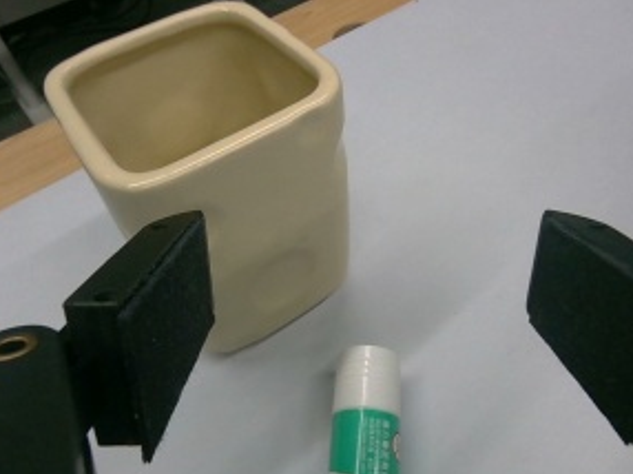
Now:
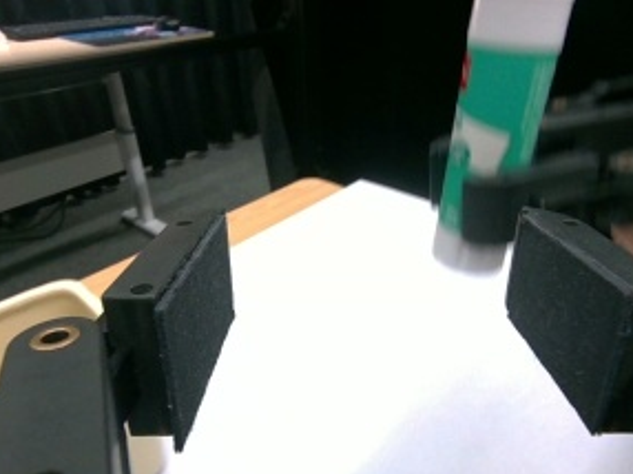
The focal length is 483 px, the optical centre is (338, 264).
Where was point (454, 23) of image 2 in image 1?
out of view
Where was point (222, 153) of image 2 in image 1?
out of view
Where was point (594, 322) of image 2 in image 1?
on the gripper
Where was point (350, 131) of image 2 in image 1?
out of view
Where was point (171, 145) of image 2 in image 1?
out of view
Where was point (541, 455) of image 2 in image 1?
out of view
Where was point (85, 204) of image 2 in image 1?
out of view
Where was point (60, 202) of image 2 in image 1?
out of view
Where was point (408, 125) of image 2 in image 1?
out of view
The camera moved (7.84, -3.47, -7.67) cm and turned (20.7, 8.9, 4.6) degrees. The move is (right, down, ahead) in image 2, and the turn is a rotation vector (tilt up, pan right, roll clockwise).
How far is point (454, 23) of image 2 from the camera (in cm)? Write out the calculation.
Same point in image 1: out of view, so can't triangulate
Estimated depth ≈ 96.9 cm
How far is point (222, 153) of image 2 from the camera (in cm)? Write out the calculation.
Same point in image 1: out of view, so can't triangulate
Estimated depth ≈ 255.0 cm
